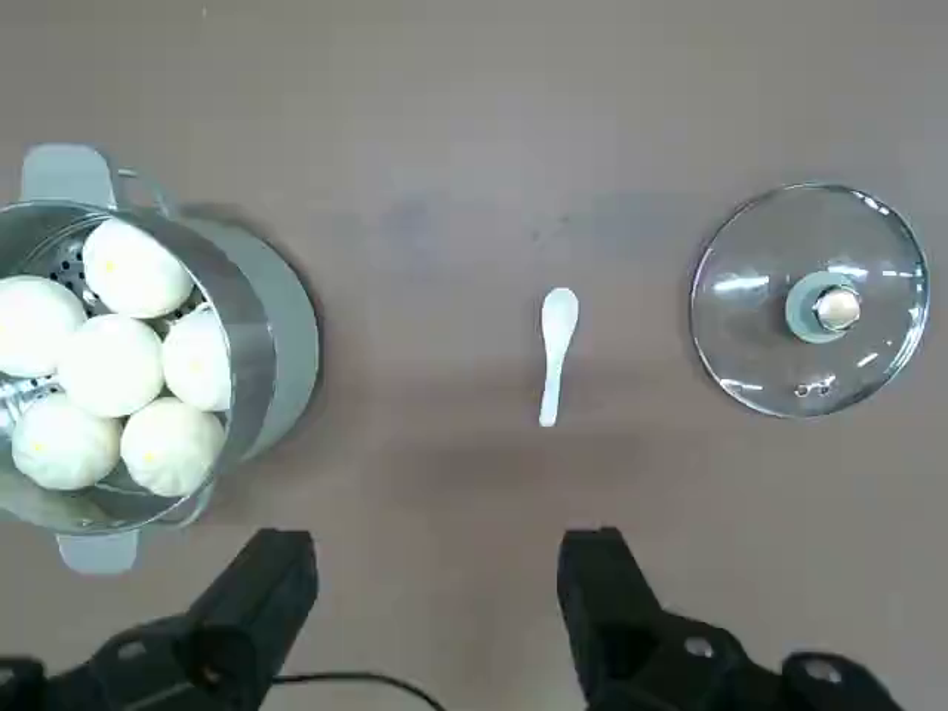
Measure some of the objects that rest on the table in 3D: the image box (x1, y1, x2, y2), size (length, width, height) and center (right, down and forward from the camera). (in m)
1. glass pot lid: [690, 184, 929, 418]; [0.235, 0.227, 0.062]; [0.337, -0.049, 0.549] m

